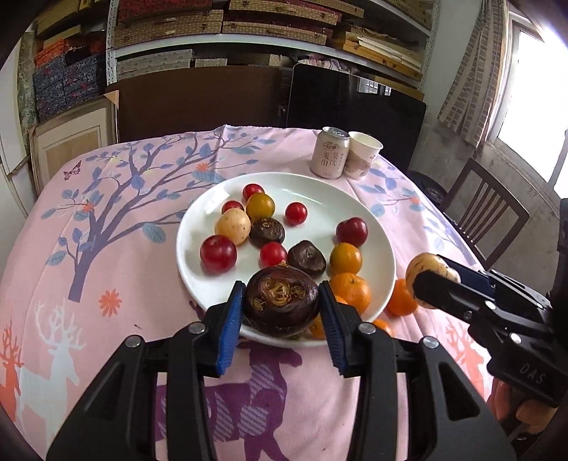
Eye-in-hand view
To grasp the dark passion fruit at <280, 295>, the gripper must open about 0.037 metres.
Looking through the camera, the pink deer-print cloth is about 0.153 metres away.
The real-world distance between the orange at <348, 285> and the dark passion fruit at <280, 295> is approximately 0.103 metres.
